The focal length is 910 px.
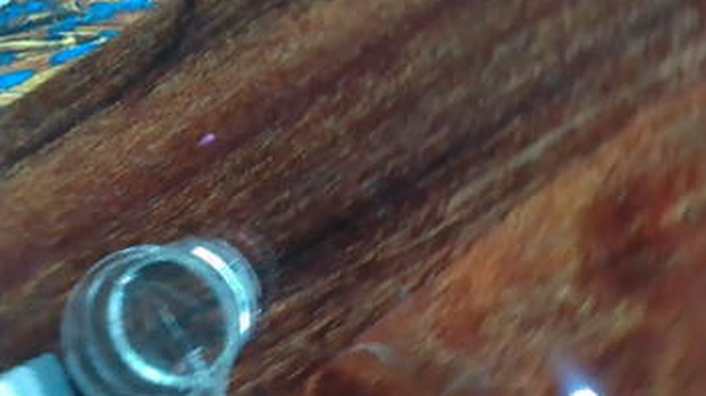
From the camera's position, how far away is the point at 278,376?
512 millimetres

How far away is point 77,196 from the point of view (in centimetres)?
51.1

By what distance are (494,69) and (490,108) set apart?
21mm

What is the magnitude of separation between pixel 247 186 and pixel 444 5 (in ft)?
0.480

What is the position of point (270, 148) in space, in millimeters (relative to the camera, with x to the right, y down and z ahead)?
(-46, -28, 508)

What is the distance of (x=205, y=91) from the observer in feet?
1.667

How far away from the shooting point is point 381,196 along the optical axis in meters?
0.508

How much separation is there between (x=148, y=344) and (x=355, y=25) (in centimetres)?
20.8

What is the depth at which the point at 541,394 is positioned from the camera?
510 mm

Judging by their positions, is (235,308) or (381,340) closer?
(235,308)

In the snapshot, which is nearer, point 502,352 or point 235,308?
point 235,308

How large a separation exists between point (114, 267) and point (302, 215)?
12.0 centimetres

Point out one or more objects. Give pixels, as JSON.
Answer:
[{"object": "clear ring", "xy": [158, 332]}]

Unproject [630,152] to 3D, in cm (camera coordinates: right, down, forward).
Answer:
(14.9, -2.4, 50.5)

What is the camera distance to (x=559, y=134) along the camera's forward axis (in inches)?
19.92

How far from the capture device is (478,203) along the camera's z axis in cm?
50.8

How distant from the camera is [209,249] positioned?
0.484 meters
